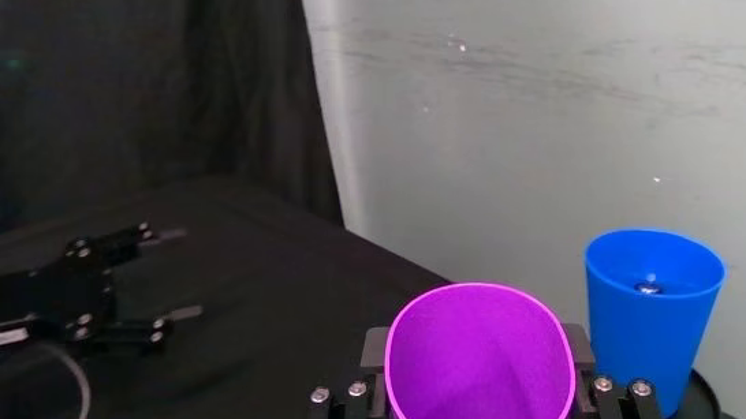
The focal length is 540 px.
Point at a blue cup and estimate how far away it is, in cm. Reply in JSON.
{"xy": [652, 313], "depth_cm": 22.6}
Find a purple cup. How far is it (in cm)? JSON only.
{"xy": [477, 376], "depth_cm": 17.0}
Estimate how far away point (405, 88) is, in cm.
95.0
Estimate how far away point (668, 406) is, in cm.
25.7
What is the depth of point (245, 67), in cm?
93.3
